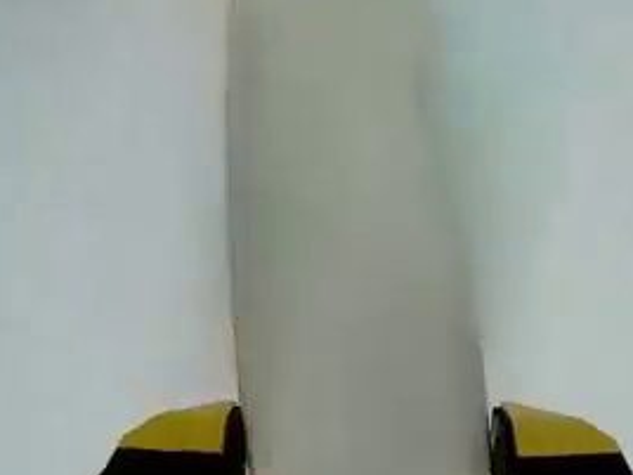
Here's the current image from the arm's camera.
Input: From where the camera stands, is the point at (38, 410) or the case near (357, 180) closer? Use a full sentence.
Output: When the point at (38, 410) and the case near (357, 180) are compared by distance to the camera, the closer is the case near (357, 180).
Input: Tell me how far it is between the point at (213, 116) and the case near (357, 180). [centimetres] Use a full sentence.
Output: The actual distance between the point at (213, 116) and the case near (357, 180) is close to 6.0 centimetres.
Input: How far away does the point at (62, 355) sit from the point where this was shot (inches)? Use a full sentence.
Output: In camera coordinates, the point at (62, 355) has a depth of 5.6 inches.
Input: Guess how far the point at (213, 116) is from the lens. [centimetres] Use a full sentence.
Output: The estimated depth of the point at (213, 116) from the camera is 15.4 centimetres.
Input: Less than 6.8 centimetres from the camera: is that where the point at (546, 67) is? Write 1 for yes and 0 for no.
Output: 0
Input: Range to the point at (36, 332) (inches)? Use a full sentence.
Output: The point at (36, 332) is at a depth of 5.7 inches.
